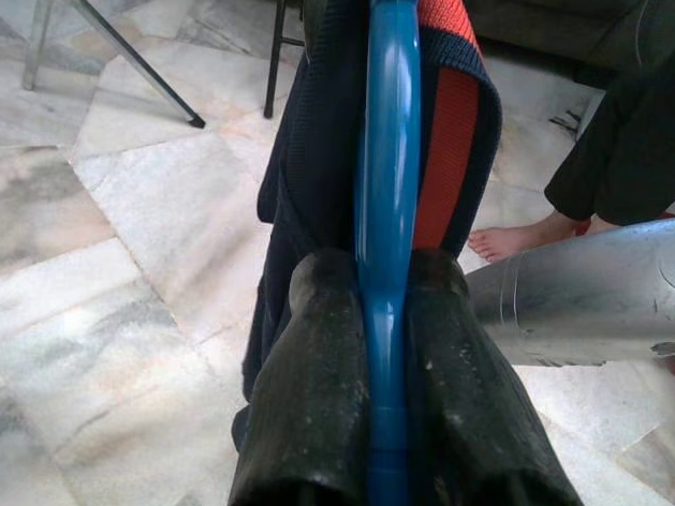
Question: Need depth of the spot at column 397, row 387 from the camera. Measure in inches. Digits only.
Answer: 2.7

Question: What's the distance between the spot at column 245, row 95 and the spot at column 45, row 438, in inches? Digits only.
Answer: 33.9

Question: Give me the range from the camera to the spot at column 245, row 95. Measure in inches. Digits only.
Answer: 43.9

Question: What's nearer the camera in this picture, the spot at column 135, row 177 or the spot at column 525, row 391?
Answer: spot at column 525, row 391

Question: Give me the direct distance from the spot at column 525, row 391 to the spot at column 135, row 177. Measure in inches. Digits only.
Answer: 40.5

Question: Need depth of the spot at column 45, row 438 from the camera. Measure in inches. Digits only.
Answer: 27.3

Question: dist the spot at column 622, row 160 to the spot at column 670, row 351, in inches? Digits only.
Answer: 21.6

Question: Which one is farther, camera-wise: the spot at column 622, row 160 or the spot at column 670, row 351?
Answer: spot at column 622, row 160

